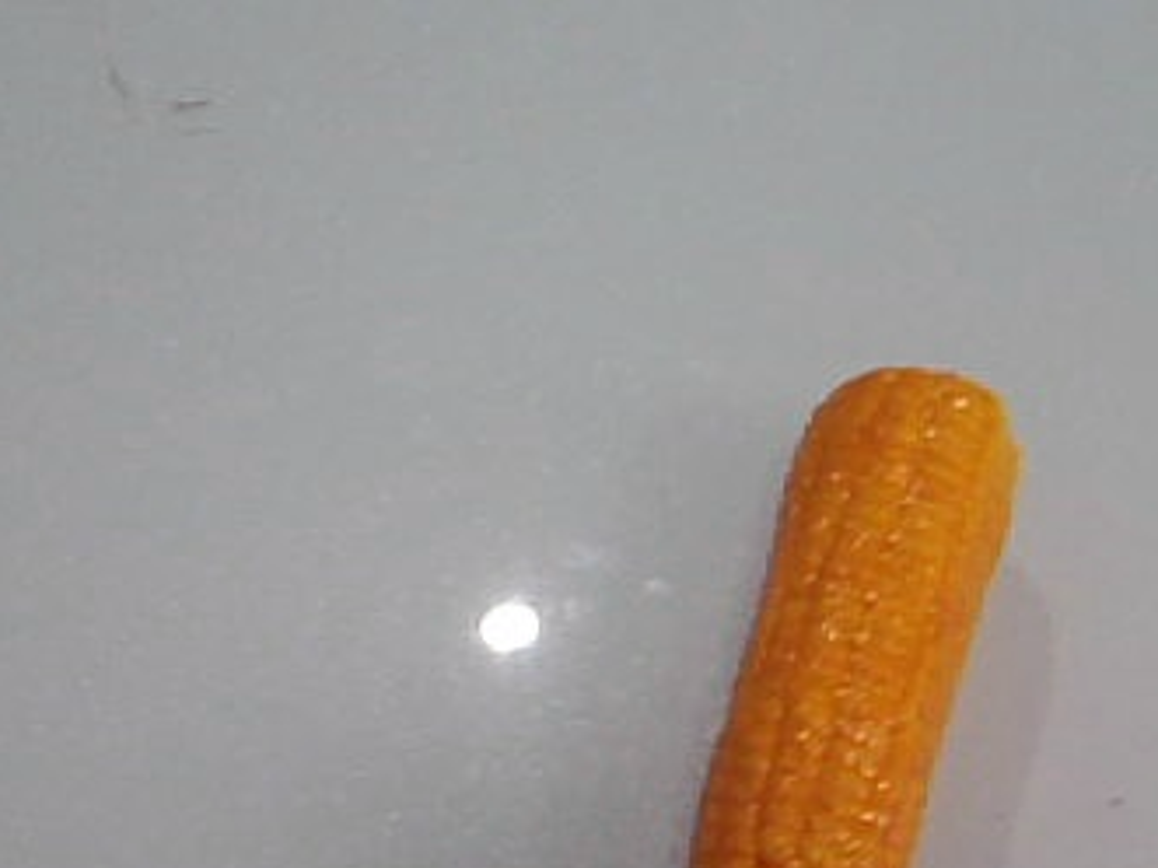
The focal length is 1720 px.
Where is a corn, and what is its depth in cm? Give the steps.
Location: (900, 474)
Edge pixels: (743, 670), (942, 727)
Apparent size = √((942 − 743)² + (727 − 670)²) = 207 px
Physical size ≈ 3.7 cm
Distance from the camera = focal length × physical size ÷ apparent size = 1720 × 3.7 ÷ 207 = 30.7 cm
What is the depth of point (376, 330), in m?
0.406
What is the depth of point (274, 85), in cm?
45.5
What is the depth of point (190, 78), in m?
0.457
